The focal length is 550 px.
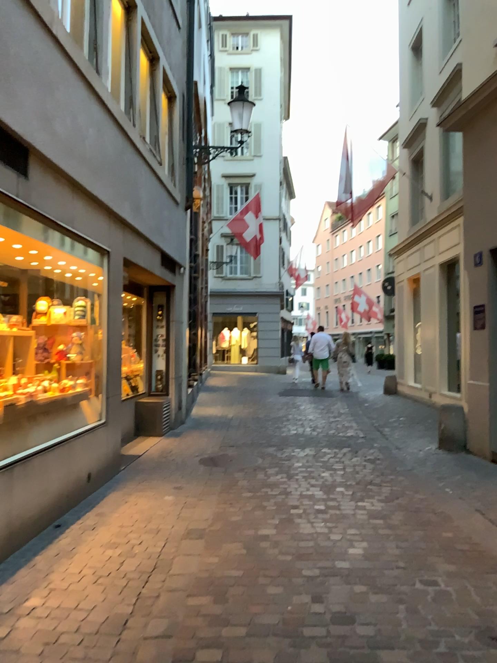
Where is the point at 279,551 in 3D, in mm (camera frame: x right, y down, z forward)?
(203, 1434, 3500)

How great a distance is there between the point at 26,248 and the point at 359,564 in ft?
10.9

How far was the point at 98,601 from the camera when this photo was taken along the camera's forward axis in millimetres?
2855

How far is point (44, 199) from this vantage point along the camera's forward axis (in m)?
3.79

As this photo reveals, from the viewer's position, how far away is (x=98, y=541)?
3643 millimetres

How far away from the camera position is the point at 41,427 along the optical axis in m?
4.03

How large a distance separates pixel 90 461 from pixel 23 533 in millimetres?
1372

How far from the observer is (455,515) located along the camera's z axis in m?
4.28

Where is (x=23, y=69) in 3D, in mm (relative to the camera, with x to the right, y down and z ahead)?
(-1381, -1566, 3416)

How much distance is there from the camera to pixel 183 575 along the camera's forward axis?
317 cm

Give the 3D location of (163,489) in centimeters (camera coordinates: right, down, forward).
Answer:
(-75, 147, 493)

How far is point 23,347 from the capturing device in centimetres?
443

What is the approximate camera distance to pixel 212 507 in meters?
4.42

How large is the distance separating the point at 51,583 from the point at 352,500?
2.51 metres

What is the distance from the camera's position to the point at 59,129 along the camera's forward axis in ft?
13.0

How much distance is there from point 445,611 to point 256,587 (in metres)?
0.97
